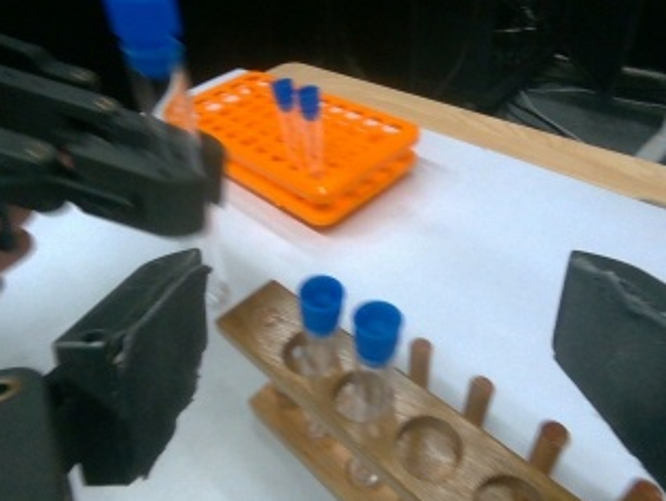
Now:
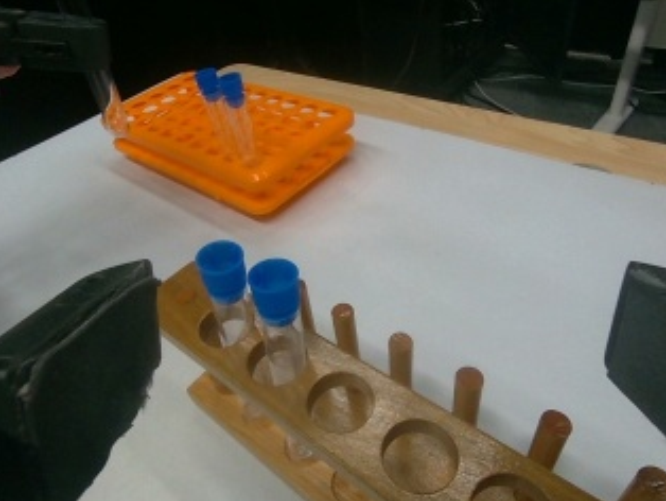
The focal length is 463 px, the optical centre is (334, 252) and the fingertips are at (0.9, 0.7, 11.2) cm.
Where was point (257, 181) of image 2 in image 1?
[323, 194]
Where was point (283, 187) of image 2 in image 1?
[345, 200]
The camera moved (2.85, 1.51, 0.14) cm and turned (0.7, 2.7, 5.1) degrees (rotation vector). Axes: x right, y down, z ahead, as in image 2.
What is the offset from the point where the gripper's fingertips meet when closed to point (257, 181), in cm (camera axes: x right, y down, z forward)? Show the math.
In image 1: (323, 194)
Lens distortion: small
Corrected for the turn = (323, 194) rotated by (-0.7, -2.7, -5.1) degrees = (296, 202)
Parallax in x = 296 − 257 = 39 px
Pixels from centre = 296 − 334 = -38 px
Depth = (focal length × move right − pixels from centre × move ahead) / parallax = (463 × 2.85 − (-38) × 0.14) / 39 = (1319.55 − (-5.32)) / 39 = 1324.87 / 39 = 34.0 cm
Right of the camera = (x − centre x) × depth / focal length = (257 − 334) × 34.0 / 463 = -5.7 cm
Down from the camera = (y − centre y) × depth / focal length = (181 − 252) × 34.0 / 463 = -5.2 cm
Offset = (right, down, depth) − fingertips = (-5.7, -5.2, 34.0) − (0.9, 0.7, 11.2) = (-6.6, -5.9, 22.8) cm
Would the fingertips close on that exact spot? no
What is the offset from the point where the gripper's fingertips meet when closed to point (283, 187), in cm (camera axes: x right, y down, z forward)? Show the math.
In image 1: (345, 200)
Lens distortion: small
Corrected for the turn = (345, 200) rotated by (-0.7, -2.7, -5.1) degrees = (319, 206)
Parallax in x = 319 − 283 = 36 px
Pixels from centre = 319 − 334 = -15 px
Depth = (focal length × move right − pixels from centre × move ahead) / parallax = (463 × 2.85 − (-15) × 0.14) / 36 = (1319.55 − (-2.1)) / 36 = 1321.65 / 36 = 36.7 cm
Right of the camera = (x − centre x) × depth / focal length = (283 − 334) × 36.7 / 463 = -4.0 cm
Down from the camera = (y − centre y) × depth / focal length = (187 − 252) × 36.7 / 463 = -5.2 cm
Offset = (right, down, depth) − fingertips = (-4.0, -5.2, 36.7) − (0.9, 0.7, 11.2) = (-4.9, -5.9, 25.5) cm
Would the fingertips close on that exact spot? no
